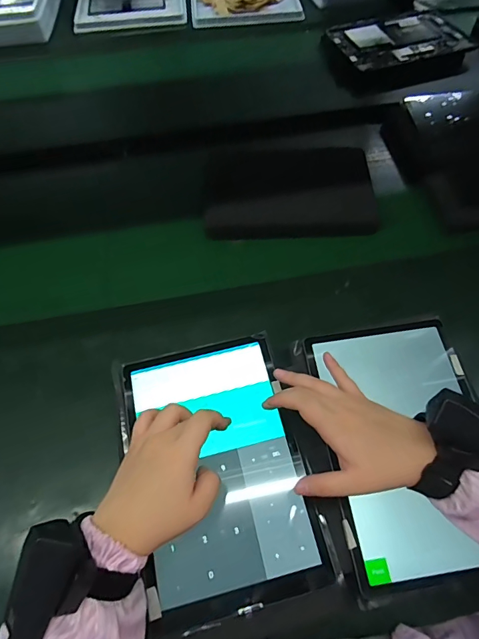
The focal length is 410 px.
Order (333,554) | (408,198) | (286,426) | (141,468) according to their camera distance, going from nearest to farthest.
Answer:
(141,468)
(333,554)
(286,426)
(408,198)

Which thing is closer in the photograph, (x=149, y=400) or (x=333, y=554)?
(x=333, y=554)

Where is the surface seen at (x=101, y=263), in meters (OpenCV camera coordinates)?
(-0.195, -0.079, 0.588)

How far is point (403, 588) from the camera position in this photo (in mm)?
364

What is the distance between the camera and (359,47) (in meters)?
0.806

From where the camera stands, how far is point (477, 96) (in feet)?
2.299

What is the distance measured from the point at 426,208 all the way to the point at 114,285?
1.572 feet

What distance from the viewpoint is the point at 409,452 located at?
1.123 feet

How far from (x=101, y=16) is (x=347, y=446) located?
1040mm

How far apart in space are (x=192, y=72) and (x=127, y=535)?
83.0 cm

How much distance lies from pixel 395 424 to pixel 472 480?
6.9 centimetres

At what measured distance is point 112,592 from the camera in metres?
0.310

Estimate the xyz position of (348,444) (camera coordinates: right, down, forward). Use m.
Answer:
(0.093, 0.106, 0.350)

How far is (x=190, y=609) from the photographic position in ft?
1.202

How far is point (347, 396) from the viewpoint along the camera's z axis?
393mm

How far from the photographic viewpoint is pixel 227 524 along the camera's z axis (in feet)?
1.281

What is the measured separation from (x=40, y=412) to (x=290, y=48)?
821mm

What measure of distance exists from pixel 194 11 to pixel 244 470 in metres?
0.983

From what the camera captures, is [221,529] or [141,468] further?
[221,529]

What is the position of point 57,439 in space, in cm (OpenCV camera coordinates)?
(-20.0, 13.3, 46.0)

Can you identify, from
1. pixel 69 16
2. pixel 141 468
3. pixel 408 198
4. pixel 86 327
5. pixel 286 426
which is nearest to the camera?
pixel 141 468

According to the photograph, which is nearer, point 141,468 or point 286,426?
point 141,468

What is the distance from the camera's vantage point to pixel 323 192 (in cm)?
56.0
